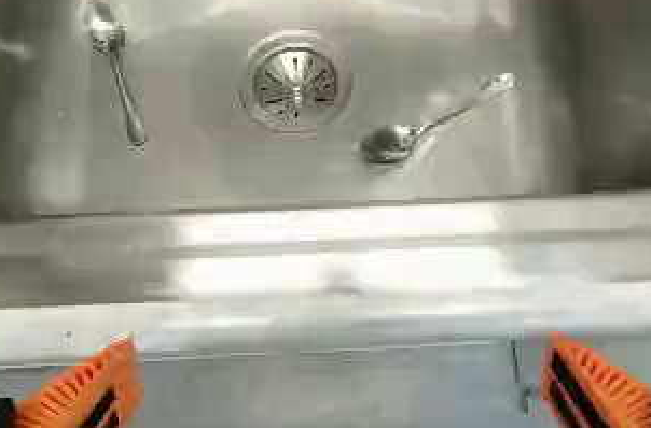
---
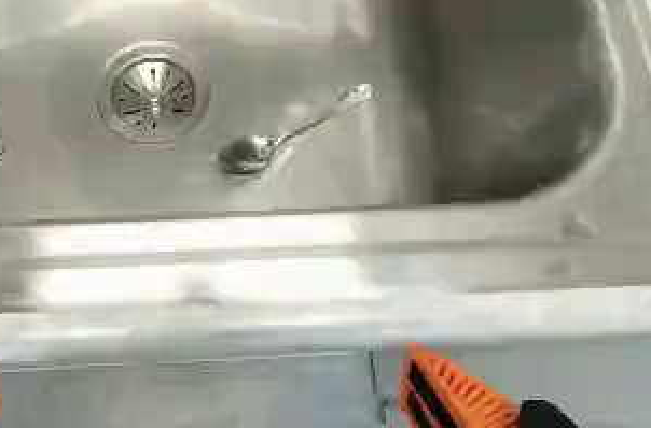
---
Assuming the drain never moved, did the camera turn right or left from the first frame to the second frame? right
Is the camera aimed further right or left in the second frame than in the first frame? right
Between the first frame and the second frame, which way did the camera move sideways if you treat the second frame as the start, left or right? left
